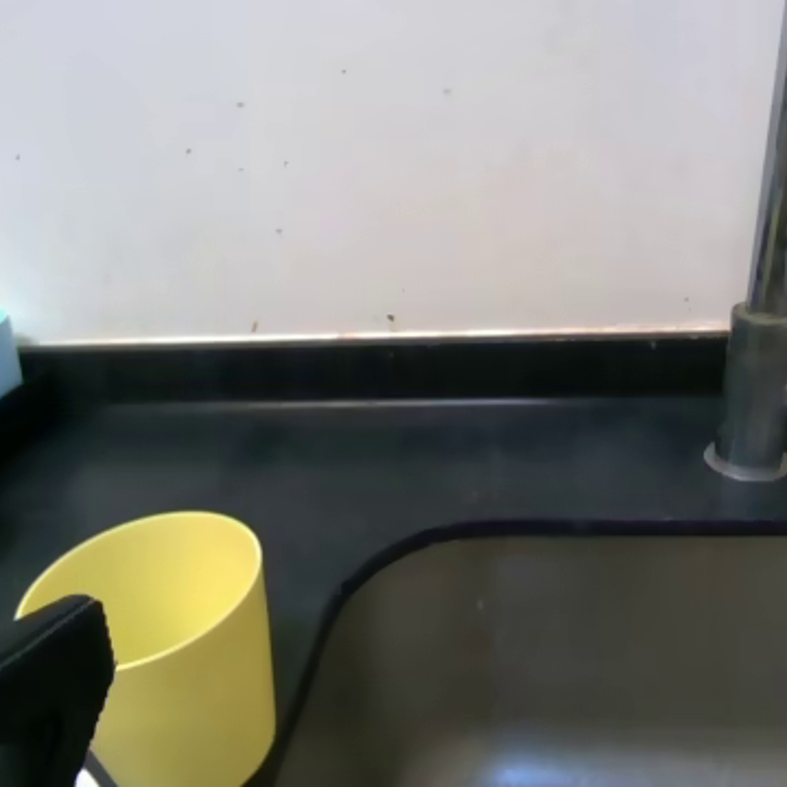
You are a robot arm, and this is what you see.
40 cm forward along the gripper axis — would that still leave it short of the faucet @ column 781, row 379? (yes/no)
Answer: no
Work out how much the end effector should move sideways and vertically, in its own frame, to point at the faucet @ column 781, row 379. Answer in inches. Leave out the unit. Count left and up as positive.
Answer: [-6.6, -3.7]
